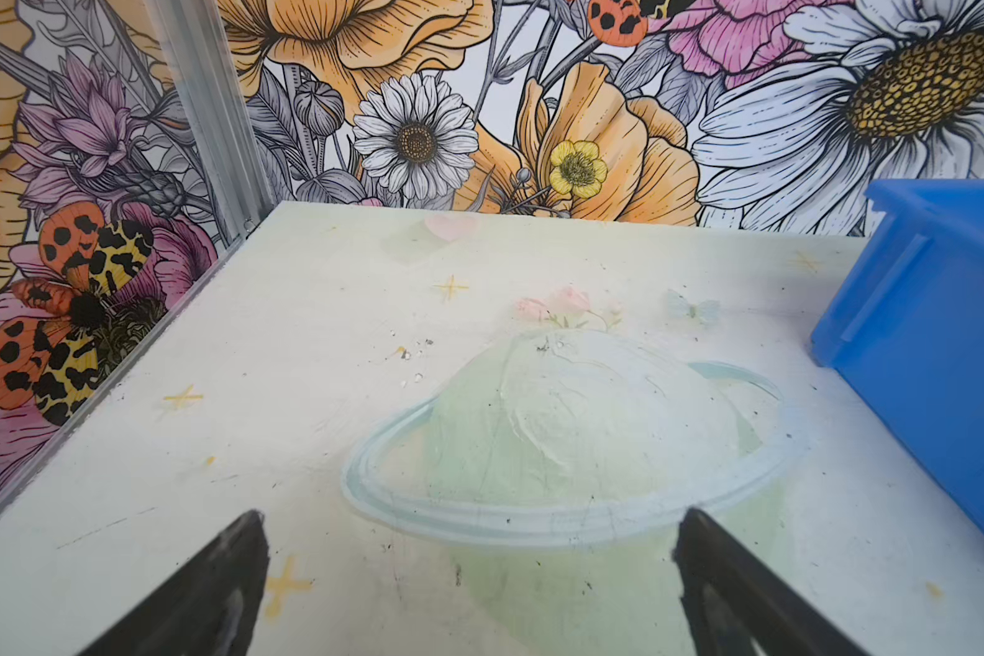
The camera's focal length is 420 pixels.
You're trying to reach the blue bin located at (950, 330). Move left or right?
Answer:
right
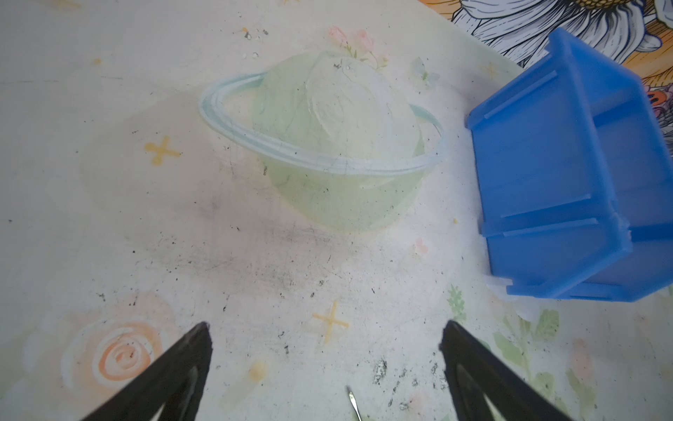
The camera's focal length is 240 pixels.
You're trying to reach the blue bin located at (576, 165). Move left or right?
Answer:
right
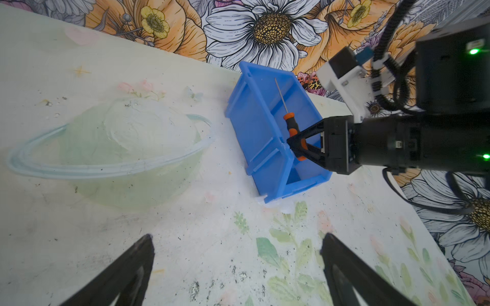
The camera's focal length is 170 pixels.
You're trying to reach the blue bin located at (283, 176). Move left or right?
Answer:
right
